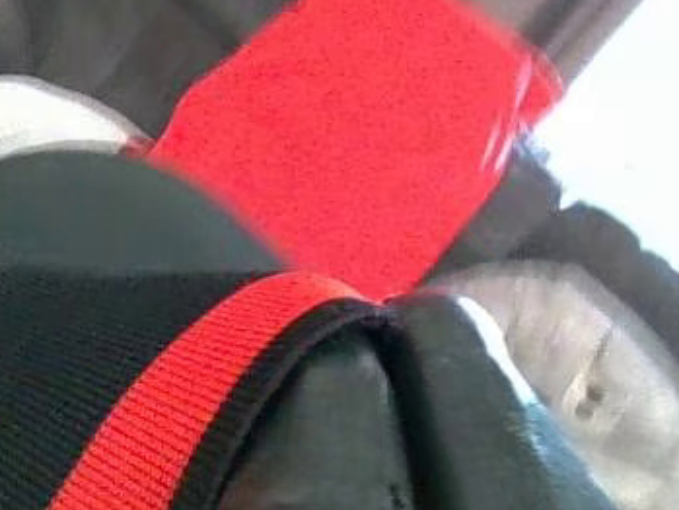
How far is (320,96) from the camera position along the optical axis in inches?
36.97

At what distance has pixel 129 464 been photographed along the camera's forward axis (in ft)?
0.236

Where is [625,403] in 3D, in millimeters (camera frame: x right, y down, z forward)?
(297, 157, 860)

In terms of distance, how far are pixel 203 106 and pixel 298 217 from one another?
17.1 centimetres

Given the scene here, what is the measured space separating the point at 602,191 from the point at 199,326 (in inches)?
44.03

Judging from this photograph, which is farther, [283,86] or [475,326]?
[283,86]

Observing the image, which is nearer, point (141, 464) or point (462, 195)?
point (141, 464)

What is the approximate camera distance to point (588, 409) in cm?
86.2

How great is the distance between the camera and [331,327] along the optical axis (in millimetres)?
78

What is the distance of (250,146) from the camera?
0.897 metres

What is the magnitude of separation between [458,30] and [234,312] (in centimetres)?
98.6

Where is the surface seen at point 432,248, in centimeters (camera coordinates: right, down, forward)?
(10.7, -0.8, 94.4)

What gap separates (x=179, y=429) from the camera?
72 millimetres

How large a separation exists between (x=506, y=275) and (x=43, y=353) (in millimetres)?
868

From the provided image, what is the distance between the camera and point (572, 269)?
3.409 ft

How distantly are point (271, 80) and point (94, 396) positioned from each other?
88.5 centimetres

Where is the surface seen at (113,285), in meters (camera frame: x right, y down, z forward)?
(-0.027, 0.004, 0.092)

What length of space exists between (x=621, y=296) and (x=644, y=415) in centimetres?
20.0

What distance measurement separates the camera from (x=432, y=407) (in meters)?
0.072

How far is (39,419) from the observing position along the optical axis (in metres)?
0.079

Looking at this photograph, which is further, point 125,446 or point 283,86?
point 283,86
